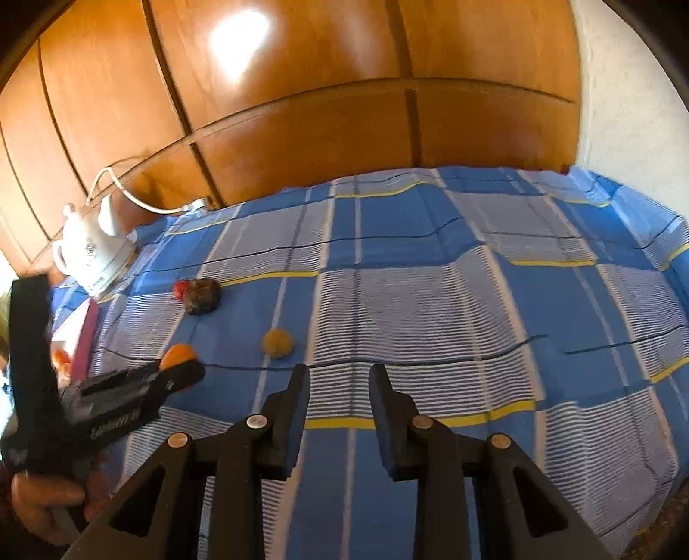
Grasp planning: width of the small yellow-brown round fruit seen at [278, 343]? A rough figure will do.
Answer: 26 mm
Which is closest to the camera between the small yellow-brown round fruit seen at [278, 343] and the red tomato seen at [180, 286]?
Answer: The small yellow-brown round fruit
